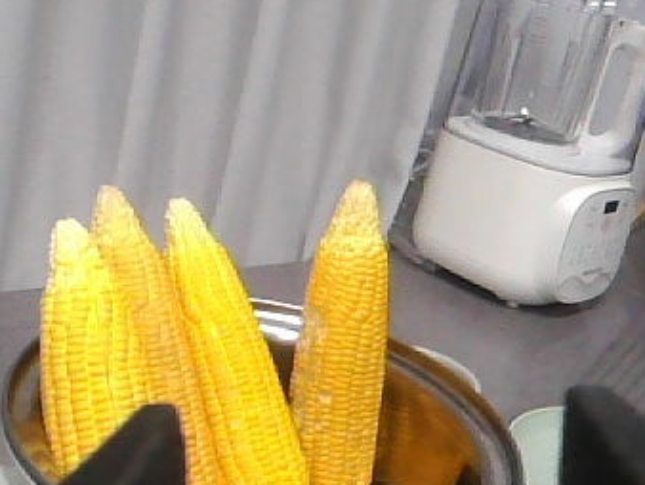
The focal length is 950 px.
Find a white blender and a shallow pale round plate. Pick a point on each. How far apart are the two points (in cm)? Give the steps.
White blender: pixel (527, 205), depth ≈ 97.2 cm
Shallow pale round plate: pixel (535, 428), depth ≈ 74.3 cm
Difference in the image plane ≈ 18.2 cm
Depth difference = 97.2 − 74.3 = 22.9 cm
Distance = √(difference in the image plane² + depth difference²) = √(18.2² + 22.9²) = 29.3 cm
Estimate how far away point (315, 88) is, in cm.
95.5
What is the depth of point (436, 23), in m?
1.01
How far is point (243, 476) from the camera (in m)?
0.46
